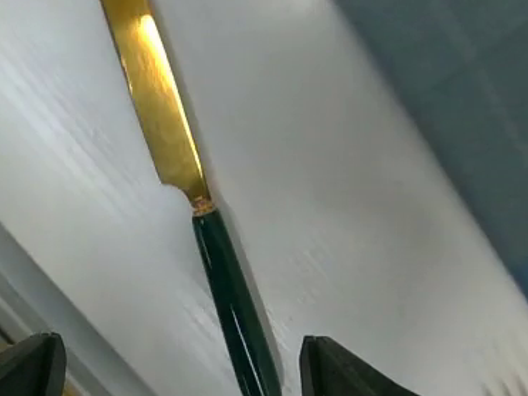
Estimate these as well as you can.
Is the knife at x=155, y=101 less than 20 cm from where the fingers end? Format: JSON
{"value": true}
